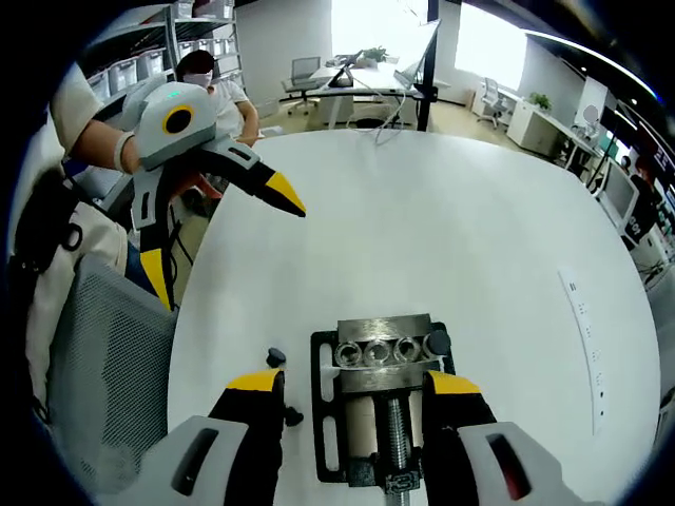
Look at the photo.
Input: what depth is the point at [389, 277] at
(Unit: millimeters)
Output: Looks like 253 millimeters.
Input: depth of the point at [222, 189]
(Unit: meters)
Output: 0.731 meters from the camera.
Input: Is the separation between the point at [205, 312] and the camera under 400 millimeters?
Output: yes
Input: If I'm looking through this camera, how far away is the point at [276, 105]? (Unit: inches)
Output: Around 106.8 inches.
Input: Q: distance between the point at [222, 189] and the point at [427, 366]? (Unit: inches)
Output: Estimated: 34.7 inches.
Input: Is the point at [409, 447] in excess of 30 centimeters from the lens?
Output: no
